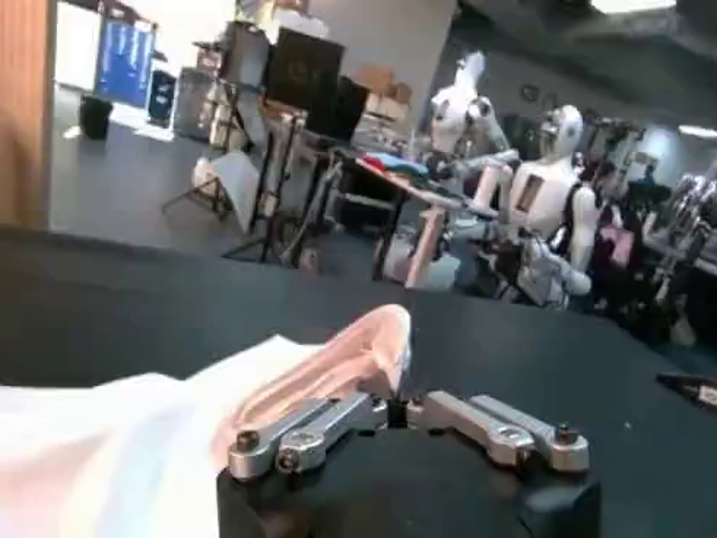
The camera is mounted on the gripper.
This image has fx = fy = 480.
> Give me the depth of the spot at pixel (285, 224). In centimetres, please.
283.7 centimetres
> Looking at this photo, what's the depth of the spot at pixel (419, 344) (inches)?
22.3 inches
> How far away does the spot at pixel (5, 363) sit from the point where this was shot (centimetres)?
35.6 centimetres
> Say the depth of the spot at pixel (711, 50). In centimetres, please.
507.2 centimetres
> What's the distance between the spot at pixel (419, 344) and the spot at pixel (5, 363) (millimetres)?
392 millimetres
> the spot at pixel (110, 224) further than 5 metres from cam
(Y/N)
N
